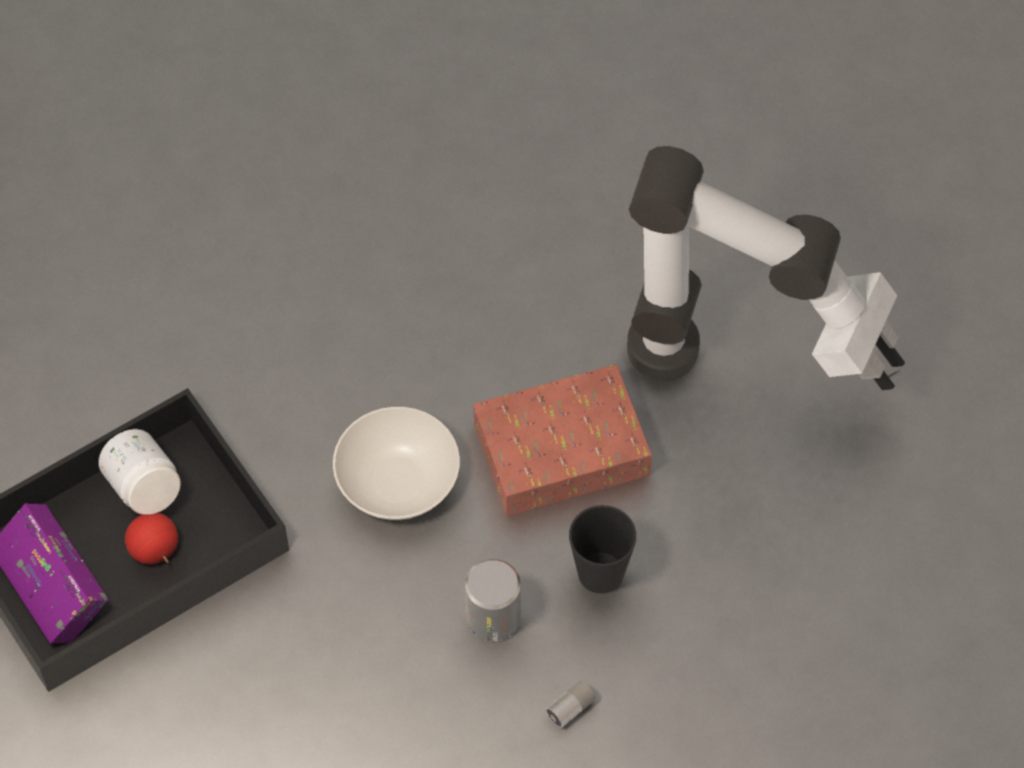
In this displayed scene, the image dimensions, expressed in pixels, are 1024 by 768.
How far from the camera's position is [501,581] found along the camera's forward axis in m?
3.753

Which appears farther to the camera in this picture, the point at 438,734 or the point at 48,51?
the point at 48,51

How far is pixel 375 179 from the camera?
13.797ft

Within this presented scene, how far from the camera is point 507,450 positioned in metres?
3.907

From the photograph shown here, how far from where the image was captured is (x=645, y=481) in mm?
3950

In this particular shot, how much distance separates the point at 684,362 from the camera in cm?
400.7

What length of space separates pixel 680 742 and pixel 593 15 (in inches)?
47.51

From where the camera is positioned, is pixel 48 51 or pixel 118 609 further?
pixel 48 51

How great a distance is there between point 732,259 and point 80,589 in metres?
1.069

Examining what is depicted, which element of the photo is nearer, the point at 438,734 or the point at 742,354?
the point at 438,734

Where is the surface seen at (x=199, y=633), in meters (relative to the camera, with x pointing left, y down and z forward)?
(0.424, 0.339, 3.839)

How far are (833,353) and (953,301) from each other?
13.67 inches

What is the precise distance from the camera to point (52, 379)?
403.8 cm

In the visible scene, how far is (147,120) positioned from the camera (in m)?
4.261

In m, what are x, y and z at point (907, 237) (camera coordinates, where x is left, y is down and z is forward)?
(-0.580, -0.215, 4.148)

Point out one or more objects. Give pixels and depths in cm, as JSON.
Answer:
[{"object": "box", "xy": [562, 439], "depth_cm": 391.5}, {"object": "battery", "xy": [570, 703], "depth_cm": 374.9}]

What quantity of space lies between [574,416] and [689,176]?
16.84 inches

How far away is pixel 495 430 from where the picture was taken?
3.923 m
